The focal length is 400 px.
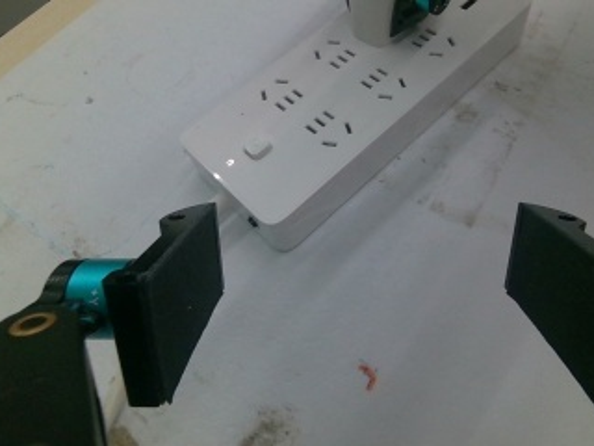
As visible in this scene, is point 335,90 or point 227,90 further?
point 227,90

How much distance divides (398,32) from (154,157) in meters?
0.166

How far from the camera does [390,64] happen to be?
0.223 meters

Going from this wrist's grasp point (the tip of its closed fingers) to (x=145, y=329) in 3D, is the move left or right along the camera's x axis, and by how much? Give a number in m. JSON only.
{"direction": "left", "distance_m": 0.046}

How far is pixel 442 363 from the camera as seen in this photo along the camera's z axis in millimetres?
167

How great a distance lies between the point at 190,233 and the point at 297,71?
0.170 metres

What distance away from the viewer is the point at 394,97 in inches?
8.26

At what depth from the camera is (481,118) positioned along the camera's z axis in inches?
8.99

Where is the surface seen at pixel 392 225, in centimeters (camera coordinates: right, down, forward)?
(4.9, 0.1, 20.4)

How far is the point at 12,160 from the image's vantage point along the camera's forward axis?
0.932 ft

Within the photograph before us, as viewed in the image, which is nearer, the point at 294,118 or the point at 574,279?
the point at 574,279

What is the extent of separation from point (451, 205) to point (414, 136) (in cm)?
4.7

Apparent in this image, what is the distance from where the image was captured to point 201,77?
29.1 centimetres

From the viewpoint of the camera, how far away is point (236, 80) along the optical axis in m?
0.283

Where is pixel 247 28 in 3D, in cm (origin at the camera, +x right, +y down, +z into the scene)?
(-3.7, -14.9, 31.1)

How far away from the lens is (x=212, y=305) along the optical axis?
0.338 ft

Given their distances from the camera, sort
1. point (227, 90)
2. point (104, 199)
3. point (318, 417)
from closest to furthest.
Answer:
point (318, 417)
point (104, 199)
point (227, 90)

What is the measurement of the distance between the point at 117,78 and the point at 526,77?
28.4 centimetres

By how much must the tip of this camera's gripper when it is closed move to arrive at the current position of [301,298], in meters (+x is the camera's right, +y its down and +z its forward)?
(-0.017, 0.030, 0.082)

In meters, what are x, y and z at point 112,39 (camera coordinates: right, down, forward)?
(-0.148, -0.148, 0.333)

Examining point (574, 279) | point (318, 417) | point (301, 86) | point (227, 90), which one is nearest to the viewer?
point (574, 279)

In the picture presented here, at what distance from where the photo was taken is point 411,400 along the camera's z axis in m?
0.162

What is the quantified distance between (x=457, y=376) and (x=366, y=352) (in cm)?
3.9

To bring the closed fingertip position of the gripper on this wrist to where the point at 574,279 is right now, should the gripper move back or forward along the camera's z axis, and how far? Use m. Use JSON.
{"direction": "back", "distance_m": 0.032}

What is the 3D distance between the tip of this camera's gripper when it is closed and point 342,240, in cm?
9.4

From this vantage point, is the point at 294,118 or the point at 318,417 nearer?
the point at 318,417

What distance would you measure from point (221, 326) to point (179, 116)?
5.96 inches
